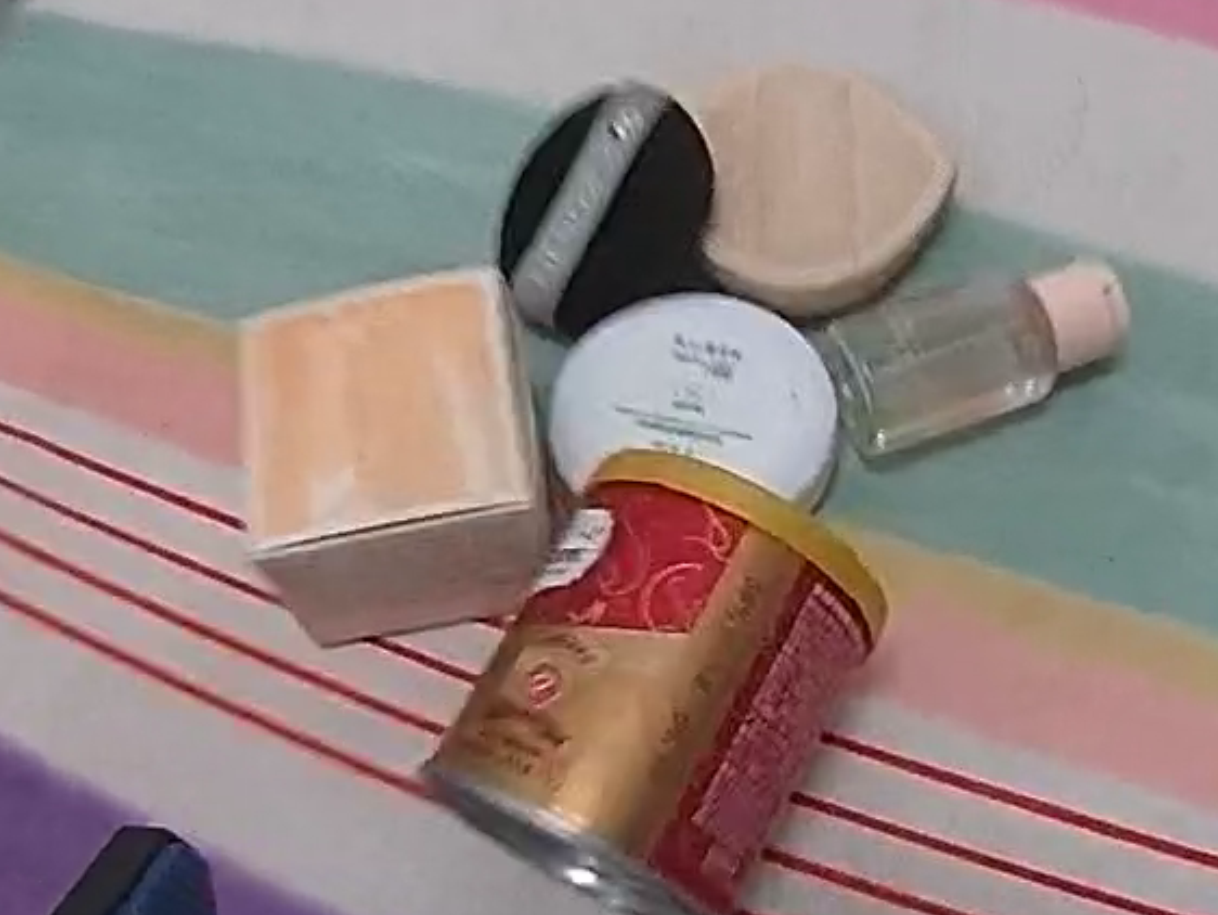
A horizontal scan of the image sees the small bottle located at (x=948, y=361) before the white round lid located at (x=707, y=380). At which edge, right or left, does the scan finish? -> left
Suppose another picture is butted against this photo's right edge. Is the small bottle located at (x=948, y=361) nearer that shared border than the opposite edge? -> yes
